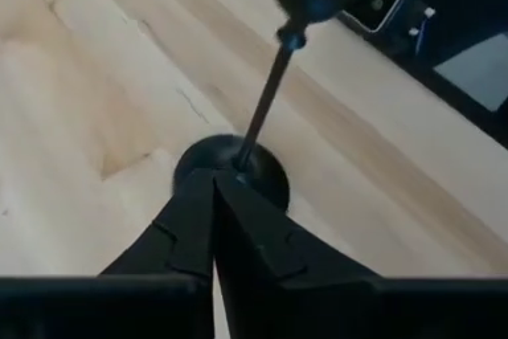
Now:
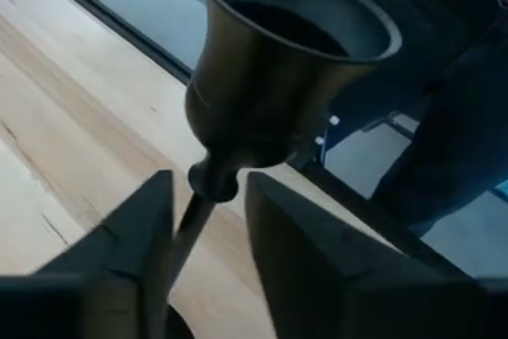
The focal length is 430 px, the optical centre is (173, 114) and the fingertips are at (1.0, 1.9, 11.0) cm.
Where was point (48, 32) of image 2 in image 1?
out of view
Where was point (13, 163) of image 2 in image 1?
[154, 51]
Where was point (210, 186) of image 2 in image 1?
[287, 42]
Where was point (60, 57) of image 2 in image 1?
out of view
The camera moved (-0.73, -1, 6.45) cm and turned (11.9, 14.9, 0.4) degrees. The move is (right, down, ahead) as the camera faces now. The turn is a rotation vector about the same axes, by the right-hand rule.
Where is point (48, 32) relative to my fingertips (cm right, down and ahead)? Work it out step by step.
Same point in image 1: out of view, so can't triangulate
Depth ≈ 33.9 cm
Right of the camera = (x - centre x) × depth / focal length = (48 - 173) × 33.9 / 430 = -9.9 cm
Down from the camera = (y - centre y) × depth / focal length = (32 - 114) × 33.9 / 430 = -6.5 cm
Offset = (right, down, depth) - fingertips = (-9.9, -6.5, 33.9) - (1.0, 1.9, 11.0) = (-10.9, -8.4, 22.9) cm
Between the fingers? no
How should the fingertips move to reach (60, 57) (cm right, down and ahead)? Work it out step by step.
Same point in image 1: out of view, so can't triangulate
Depth ≈ 31.8 cm
Right of the camera = (x - centre x) × depth / focal length = (60 - 173) × 31.8 / 430 = -8.4 cm
Down from the camera = (y - centre y) × depth / focal length = (57 - 114) × 31.8 / 430 = -4.2 cm
Offset = (right, down, depth) - fingertips = (-8.4, -4.2, 31.8) - (1.0, 1.9, 11.0) = (-9.4, -6.1, 20.8) cm
Between the fingers? no
